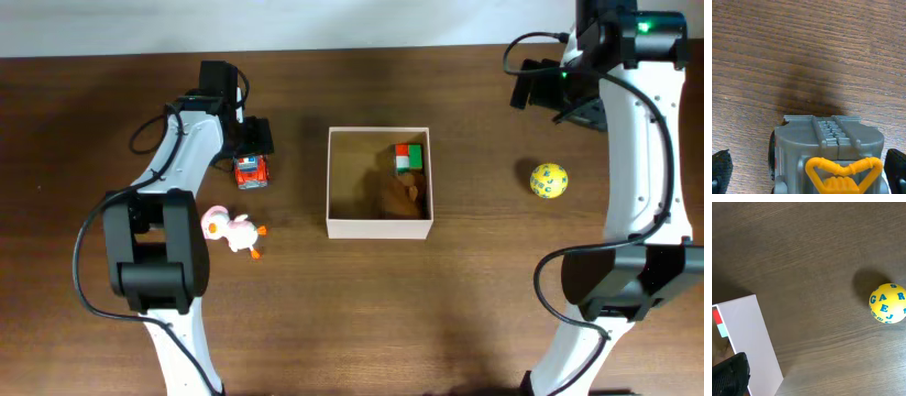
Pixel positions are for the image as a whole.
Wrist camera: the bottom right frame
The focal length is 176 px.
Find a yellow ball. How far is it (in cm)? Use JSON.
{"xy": [889, 303], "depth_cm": 26.2}
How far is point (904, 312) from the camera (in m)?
0.264
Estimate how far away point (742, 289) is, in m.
0.340
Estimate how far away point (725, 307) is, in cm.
25.2
